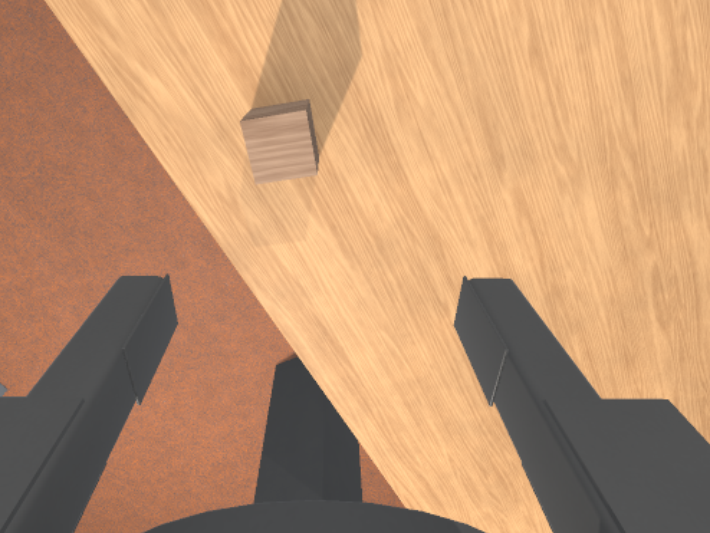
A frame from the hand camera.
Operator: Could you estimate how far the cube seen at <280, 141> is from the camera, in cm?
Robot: 27.1
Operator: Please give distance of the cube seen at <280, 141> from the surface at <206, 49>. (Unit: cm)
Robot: 8.8
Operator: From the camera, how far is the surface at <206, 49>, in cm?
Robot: 27.7
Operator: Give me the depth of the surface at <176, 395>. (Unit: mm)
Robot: 1619
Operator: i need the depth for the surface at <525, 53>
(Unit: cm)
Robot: 29.3
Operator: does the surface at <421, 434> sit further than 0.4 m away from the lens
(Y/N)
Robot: Y
